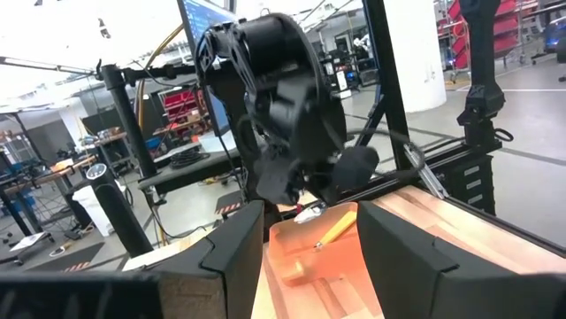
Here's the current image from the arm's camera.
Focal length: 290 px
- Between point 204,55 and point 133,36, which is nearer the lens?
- point 204,55
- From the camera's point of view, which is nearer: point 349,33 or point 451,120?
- point 451,120
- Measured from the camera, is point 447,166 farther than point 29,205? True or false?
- false
